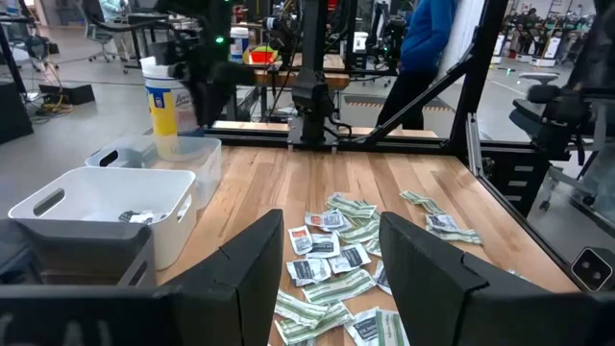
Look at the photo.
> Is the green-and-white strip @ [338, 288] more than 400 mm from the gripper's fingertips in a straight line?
no
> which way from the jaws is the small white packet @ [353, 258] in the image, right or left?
right
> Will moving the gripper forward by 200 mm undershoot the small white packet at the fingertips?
yes
